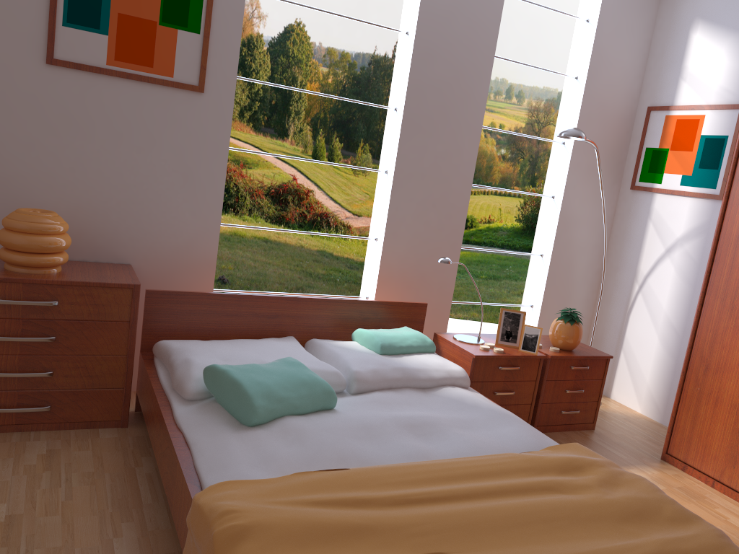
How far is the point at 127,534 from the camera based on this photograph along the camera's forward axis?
198 centimetres

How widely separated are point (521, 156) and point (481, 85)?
2.33m

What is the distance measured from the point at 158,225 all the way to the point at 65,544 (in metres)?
1.49

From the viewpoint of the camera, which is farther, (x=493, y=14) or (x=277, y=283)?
(x=277, y=283)

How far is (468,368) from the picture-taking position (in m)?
3.07

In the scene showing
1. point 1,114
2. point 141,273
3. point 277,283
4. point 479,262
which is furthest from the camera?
point 479,262

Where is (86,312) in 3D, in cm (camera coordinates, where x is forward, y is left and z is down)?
(253, 112, 14)

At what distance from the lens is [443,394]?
2745mm

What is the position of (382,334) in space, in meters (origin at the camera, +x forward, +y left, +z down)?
(3.00, -0.06, 0.27)

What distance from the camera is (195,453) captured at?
1.94m

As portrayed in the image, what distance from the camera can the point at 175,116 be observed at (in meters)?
2.90

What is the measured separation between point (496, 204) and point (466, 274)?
69cm

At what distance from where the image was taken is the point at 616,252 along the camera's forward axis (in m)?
4.15

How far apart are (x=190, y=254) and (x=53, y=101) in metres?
0.87

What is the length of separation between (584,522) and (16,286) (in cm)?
213

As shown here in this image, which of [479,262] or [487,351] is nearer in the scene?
[487,351]

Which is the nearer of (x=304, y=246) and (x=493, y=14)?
(x=493, y=14)

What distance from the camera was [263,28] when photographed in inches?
197

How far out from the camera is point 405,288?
3617mm

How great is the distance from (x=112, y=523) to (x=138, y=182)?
4.94 ft

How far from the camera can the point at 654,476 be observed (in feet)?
9.87

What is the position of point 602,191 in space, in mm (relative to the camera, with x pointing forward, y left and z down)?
(3755, -1366, -502)

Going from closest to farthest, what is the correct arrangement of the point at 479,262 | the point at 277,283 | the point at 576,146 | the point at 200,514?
the point at 200,514 < the point at 576,146 < the point at 277,283 < the point at 479,262
